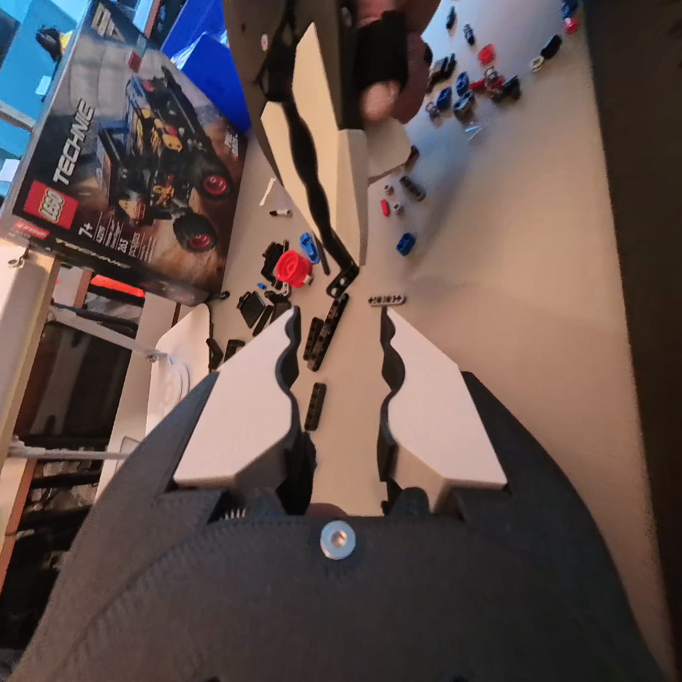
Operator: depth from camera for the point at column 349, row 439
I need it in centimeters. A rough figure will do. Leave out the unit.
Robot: 21
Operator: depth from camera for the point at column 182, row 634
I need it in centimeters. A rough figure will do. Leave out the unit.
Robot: 4
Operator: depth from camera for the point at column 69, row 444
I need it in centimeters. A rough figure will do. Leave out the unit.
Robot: 110
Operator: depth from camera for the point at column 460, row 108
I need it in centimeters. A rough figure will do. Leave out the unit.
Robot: 21
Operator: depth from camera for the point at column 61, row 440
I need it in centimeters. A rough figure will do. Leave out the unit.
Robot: 108
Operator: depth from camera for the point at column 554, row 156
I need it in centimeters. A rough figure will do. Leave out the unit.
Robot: 17
